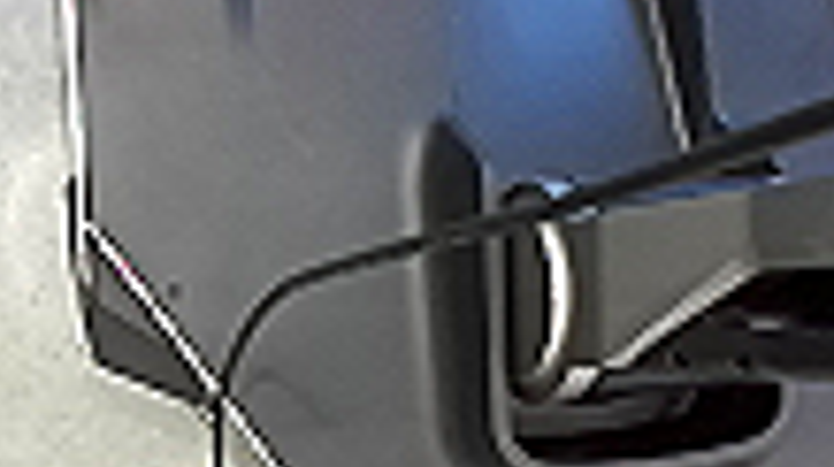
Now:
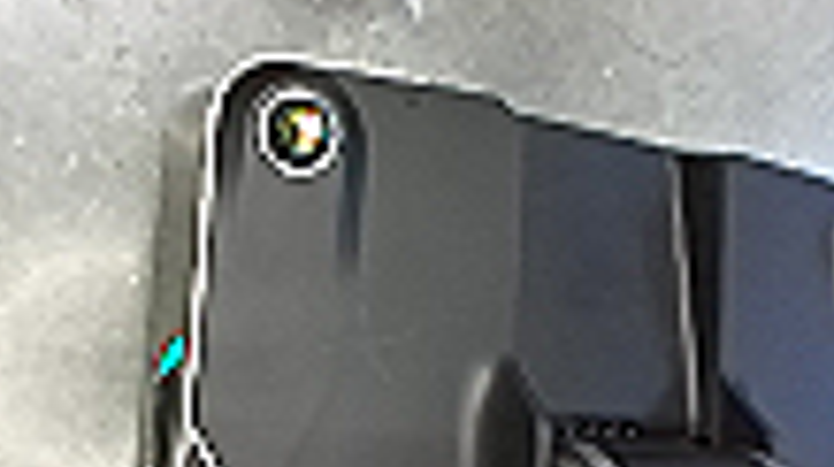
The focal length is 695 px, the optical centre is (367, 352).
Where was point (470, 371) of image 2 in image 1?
[403, 131]
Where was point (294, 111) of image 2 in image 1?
out of view
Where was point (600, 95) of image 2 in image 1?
out of view
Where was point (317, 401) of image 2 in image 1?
[229, 182]
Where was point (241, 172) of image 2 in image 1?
out of view
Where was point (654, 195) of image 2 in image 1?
out of view
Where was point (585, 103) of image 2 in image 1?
out of view
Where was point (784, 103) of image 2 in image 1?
out of view
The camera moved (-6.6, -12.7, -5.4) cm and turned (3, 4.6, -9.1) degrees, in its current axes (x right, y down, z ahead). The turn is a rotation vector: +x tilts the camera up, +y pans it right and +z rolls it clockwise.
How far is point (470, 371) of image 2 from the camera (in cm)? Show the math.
In image 1: (403, 131)
Lens distortion: small
Without the rotation = (403, 131) rotated by (-3, -4.6, 9.1) degrees = (378, 175)
Shift in y = 175 − 371 = -196 px
Pixels from centre = 175 − 352 = -177 px
Depth = (focal length × move down − pixels from centre × move ahead) / shift = (695 × (-12.7) − (-177) × (-5.4)) / (-196) = (-8826.5 − 955.8) / (-196) = -9782.3 / (-196) = 49.9 cm
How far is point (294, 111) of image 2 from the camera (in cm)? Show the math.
In image 1: out of view, so can't triangulate
Estimated depth ≈ 45.2 cm
